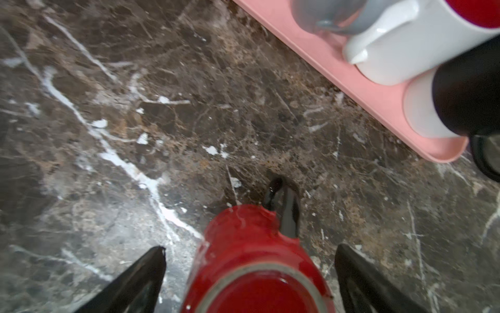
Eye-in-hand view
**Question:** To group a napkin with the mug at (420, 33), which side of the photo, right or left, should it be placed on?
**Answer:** right

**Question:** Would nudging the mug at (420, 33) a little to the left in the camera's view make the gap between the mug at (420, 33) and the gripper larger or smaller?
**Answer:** smaller

